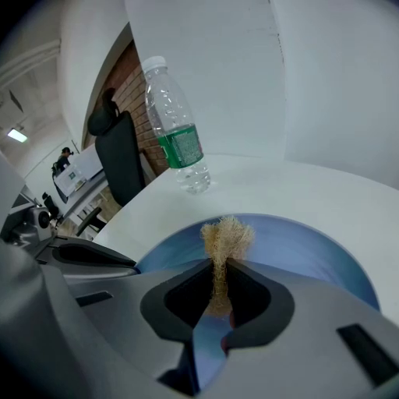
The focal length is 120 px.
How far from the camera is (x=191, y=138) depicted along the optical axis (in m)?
0.164

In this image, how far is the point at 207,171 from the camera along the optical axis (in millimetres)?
219

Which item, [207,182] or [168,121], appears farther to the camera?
[207,182]

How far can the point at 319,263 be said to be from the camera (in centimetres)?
6.3

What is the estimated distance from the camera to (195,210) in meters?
0.201

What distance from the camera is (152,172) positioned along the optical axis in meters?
1.069

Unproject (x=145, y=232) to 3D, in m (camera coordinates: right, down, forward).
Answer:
(-0.097, 0.058, 0.202)

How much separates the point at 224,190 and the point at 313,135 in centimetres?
22.7

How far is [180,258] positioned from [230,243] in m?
0.060

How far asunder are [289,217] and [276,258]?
71mm

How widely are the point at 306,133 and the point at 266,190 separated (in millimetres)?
162

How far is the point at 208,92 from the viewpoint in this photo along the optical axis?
8.97 inches

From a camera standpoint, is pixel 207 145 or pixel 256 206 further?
pixel 207 145

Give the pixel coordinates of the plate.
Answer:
(319, 253)

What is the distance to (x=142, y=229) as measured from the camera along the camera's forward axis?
20.9 cm

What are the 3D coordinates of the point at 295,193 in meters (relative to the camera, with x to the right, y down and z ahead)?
(0.154, -0.010, 0.151)

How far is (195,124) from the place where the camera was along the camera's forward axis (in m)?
0.321
